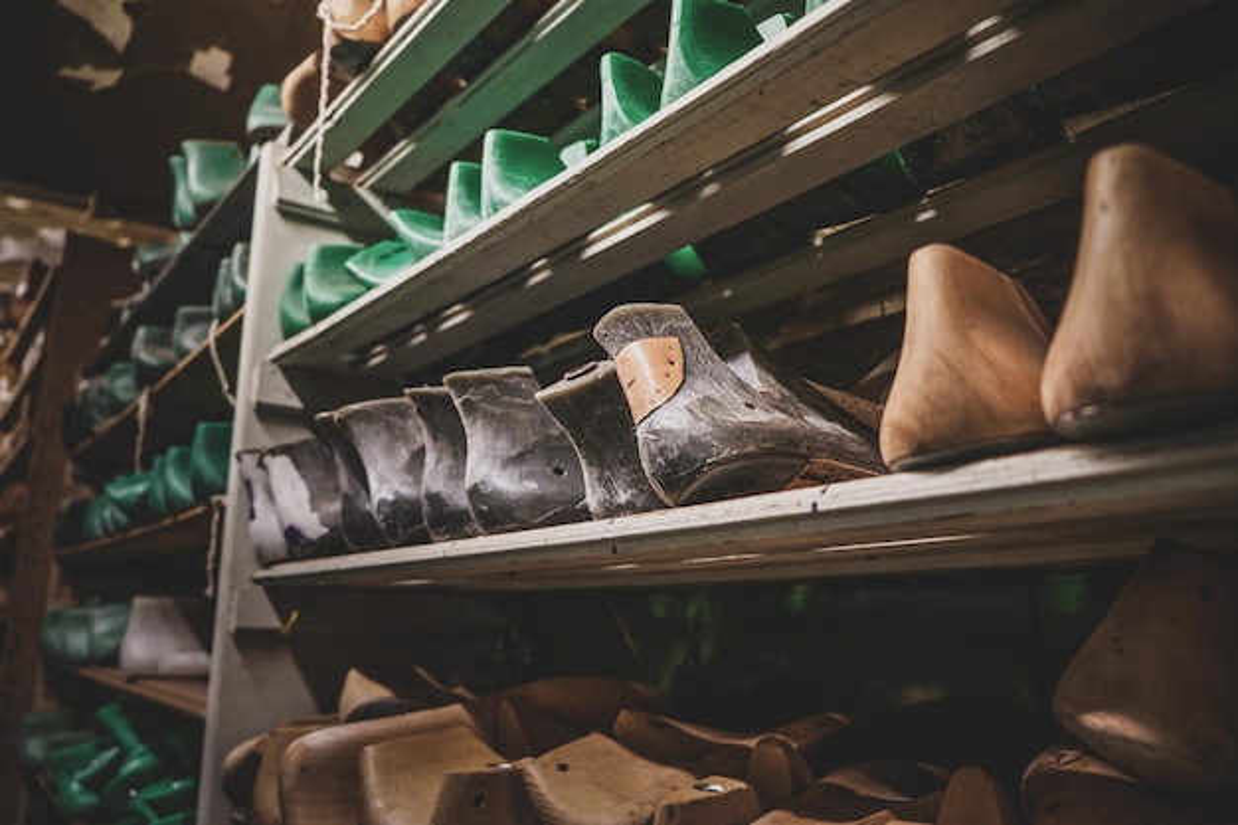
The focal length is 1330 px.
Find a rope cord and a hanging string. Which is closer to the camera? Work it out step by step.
Rope cord: at (220, 363), depth ≈ 196.2 cm
Hanging string: at (214, 547), depth ≈ 172.9 cm
Comparison: 172.9 < 196.2
Answer: hanging string
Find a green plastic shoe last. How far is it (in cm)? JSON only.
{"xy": [625, 93], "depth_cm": 116.4}
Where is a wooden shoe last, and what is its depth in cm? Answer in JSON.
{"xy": [710, 416], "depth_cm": 96.2}
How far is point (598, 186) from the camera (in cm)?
118.1
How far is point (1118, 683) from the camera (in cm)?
83.5
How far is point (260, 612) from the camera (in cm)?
159.7
